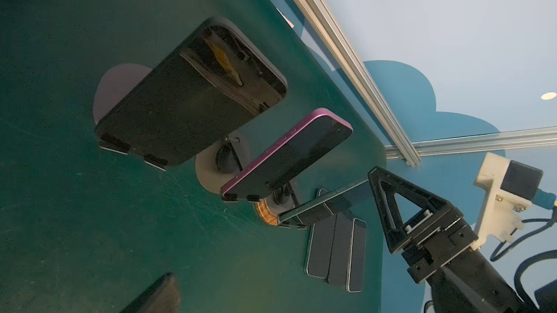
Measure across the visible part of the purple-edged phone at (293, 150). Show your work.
True size: about 14.9 cm
Edges: (227, 200), (339, 117)
Size in the image = sqrt((339 - 227)^2 + (200 - 117)^2) = 139 px
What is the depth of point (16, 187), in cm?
17.9
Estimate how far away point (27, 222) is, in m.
0.181
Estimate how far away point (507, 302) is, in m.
0.207
